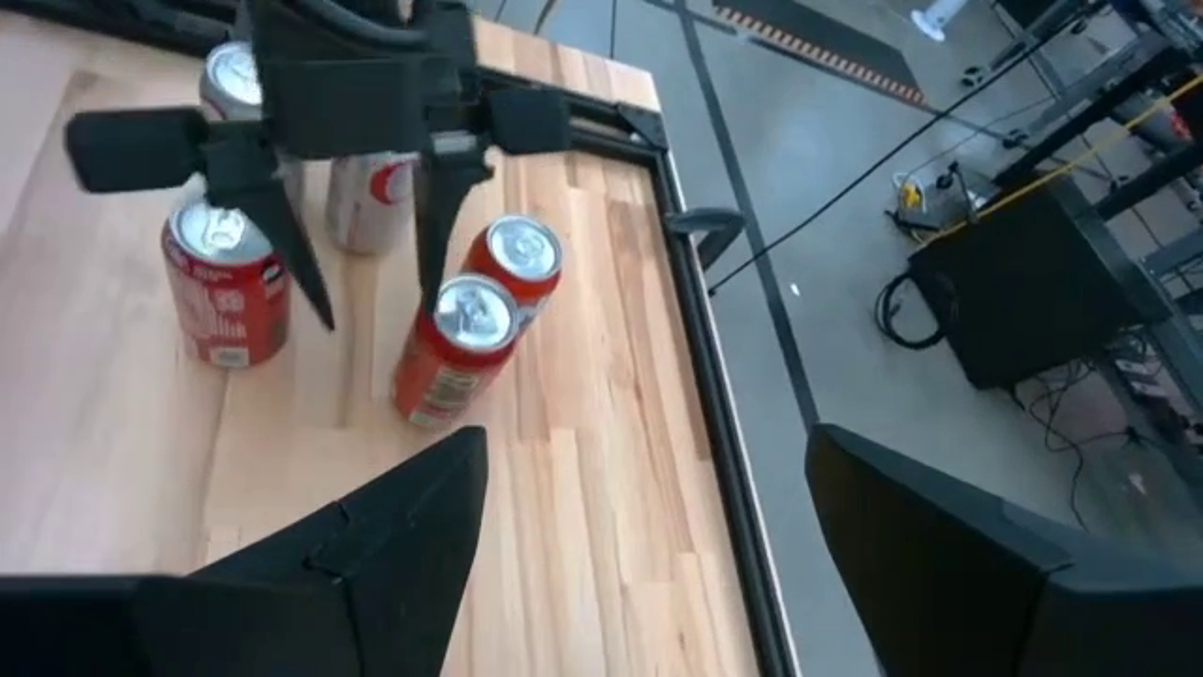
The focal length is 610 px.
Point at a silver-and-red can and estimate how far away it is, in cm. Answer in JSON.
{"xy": [515, 252], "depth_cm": 40.8}
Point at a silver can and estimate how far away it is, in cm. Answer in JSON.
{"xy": [232, 94], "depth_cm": 37.5}
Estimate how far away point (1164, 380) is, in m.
2.353
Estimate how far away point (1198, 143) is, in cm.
224.4
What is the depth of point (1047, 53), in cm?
383.2
